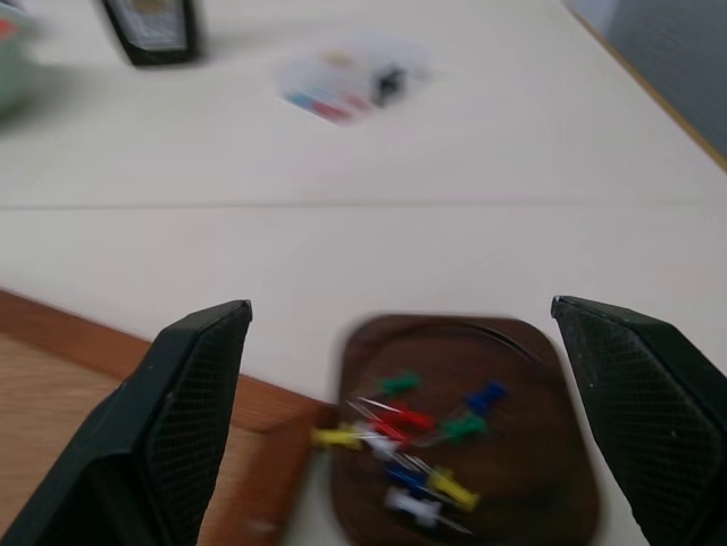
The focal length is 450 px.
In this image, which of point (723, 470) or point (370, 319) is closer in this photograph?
point (723, 470)

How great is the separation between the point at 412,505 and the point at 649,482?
89mm

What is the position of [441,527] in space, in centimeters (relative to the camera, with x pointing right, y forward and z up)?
(2.6, 13.9, -7.9)

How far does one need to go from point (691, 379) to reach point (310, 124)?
292 millimetres

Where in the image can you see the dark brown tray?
(535, 377)

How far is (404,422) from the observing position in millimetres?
160

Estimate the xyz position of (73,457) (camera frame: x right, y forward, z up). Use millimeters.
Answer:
(-35, 55, -23)

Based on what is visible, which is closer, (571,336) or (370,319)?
(571,336)

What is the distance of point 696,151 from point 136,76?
1.414 ft

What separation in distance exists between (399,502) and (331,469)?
25mm

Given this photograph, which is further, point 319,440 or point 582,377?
point 319,440

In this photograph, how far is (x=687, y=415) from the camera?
6.1cm

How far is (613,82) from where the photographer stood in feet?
1.235

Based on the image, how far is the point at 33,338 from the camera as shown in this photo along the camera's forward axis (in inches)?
7.05

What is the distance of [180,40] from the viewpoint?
14.50 inches

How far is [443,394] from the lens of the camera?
168 mm

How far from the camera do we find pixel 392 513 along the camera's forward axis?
14.2 cm

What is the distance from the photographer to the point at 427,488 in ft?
0.477
